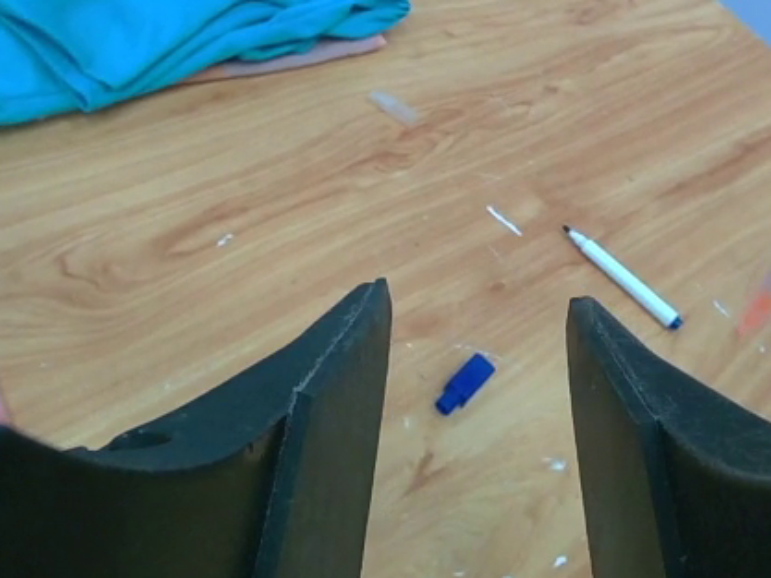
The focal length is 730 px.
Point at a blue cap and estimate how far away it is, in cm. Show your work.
Position in the image: (477, 368)
Opposite edges: (438, 410), (488, 360)
Size in the image = √((488 - 438)² + (410 - 360)²) = 71 px
Physical size ≈ 3.4 cm
Distance = focal length × physical size / size in the image = 730 × 3.4 / 71 = 35.0 cm
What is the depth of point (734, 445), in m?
0.073
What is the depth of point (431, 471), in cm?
32.0
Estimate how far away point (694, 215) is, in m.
0.482
